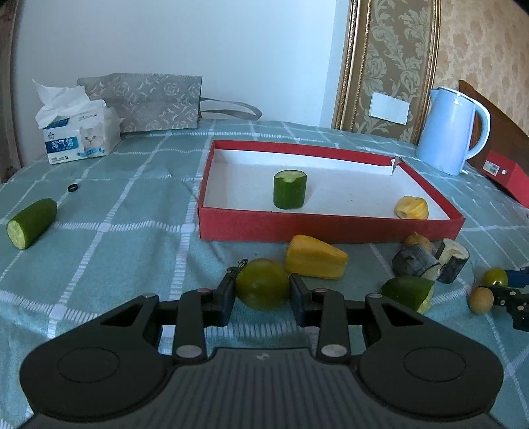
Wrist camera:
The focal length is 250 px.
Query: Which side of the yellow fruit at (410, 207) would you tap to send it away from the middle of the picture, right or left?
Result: Left
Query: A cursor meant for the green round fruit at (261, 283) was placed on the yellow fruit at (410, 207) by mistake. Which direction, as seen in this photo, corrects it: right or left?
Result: Left
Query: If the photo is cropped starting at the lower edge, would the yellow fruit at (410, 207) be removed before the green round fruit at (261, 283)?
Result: No
